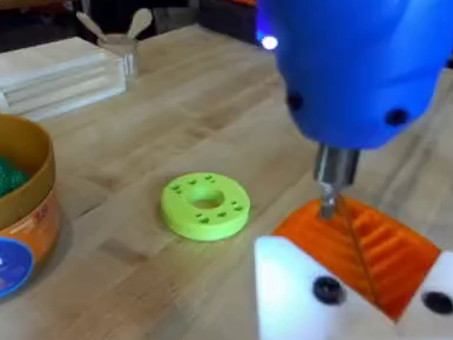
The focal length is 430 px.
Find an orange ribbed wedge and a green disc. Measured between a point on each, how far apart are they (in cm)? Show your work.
Orange ribbed wedge: at (398, 253), depth ≈ 13.3 cm
Green disc: at (203, 197), depth ≈ 43.4 cm
Difference across the image ≈ 8.2 cm
Depth difference = 43.4 - 13.3 = 30.1 cm
Straight-line distance = √(difference across the image² + depth difference²) = √(8.2² + 30.1²) = 31.2 cm
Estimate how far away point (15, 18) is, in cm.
269.9
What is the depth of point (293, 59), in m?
0.100
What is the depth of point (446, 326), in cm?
10.3
